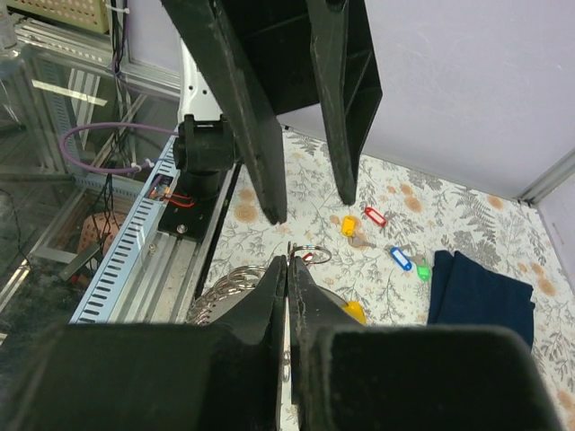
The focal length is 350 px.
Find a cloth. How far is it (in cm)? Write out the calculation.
Position in the image: (470, 295)
Opposite edges: (431, 285), (533, 308)
Span in the image = √((533 − 431)² + (308 − 285)²) = 105 px
Actual span ≈ 17.7 cm
Depth = focal length × actual span ÷ span in the image = 350 × 17.7 ÷ 105 = 59.0 cm
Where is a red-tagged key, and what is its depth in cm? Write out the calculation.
Position in the image: (372, 213)
Opposite edges: (365, 207), (385, 224)
Span in the image = √((385 − 365)² + (224 − 207)²) = 26 px
Actual span ≈ 4.9 cm
Depth = focal length × actual span ÷ span in the image = 350 × 4.9 ÷ 26 = 66.0 cm
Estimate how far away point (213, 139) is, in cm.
47.1
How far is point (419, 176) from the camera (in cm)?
79.0
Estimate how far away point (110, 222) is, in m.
0.515
